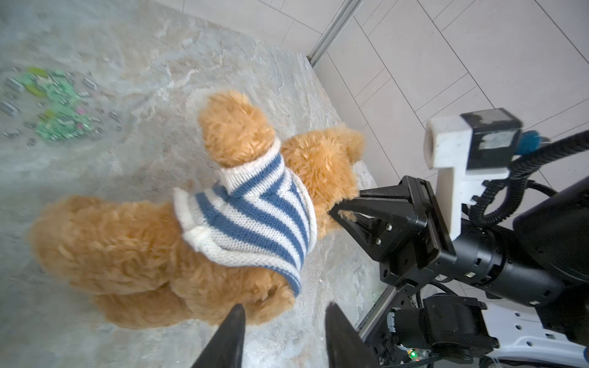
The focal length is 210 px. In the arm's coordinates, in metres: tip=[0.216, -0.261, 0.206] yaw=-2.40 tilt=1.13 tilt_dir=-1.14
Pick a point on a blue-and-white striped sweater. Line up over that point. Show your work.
Blue-and-white striped sweater: at (248, 223)
Going straight down, the gripper lands at: (185, 330)
Gap right in the image ≈ -0.011 m, after correcting for the viewing angle (in raw pixels, the point is right of the landing spot)
Gap up in the image ≈ 0.050 m
Image right, in the arm's axes = (cos(yaw), sin(yaw)) = (cos(-2.40), sin(-2.40)) = (-0.737, -0.675)
Image up, in the arm's axes = (-sin(yaw), cos(yaw)) = (0.675, -0.737)
Move = gap right × image right + gap up × image up = -0.011 × (-0.737, -0.675) + 0.050 × (0.675, -0.737) = (0.042, -0.029) m
Target = tip + move = (0.216, -0.261) + (0.042, -0.029) = (0.258, -0.290) m
Distance to move = √(0.042² + (-0.029)²) = 0.051 m
Lined up before moving (within 0.02 m)? 0.051 ≥ 0.02, so no
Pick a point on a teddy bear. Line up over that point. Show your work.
Teddy bear: at (176, 259)
Going straight down, the gripper lands at: (185, 330)
Gap right in the image ≈ -0.043 m
Gap up in the image ≈ 0.033 m
Image right, in the arm's axes = (cos(yaw), sin(yaw)) = (cos(-2.40), sin(-2.40)) = (-0.737, -0.675)
Image up, in the arm's axes = (-sin(yaw), cos(yaw)) = (0.675, -0.737)
Move = gap right × image right + gap up × image up = -0.043 × (-0.737, -0.675) + 0.033 × (0.675, -0.737) = (0.054, 0.005) m
Target = tip + move = (0.216, -0.261) + (0.054, 0.005) = (0.270, -0.256) m
Distance to move = √(0.054² + 0.005²) = 0.054 m
Lined up before moving (within 0.02 m)? 0.054 ≥ 0.02, so no
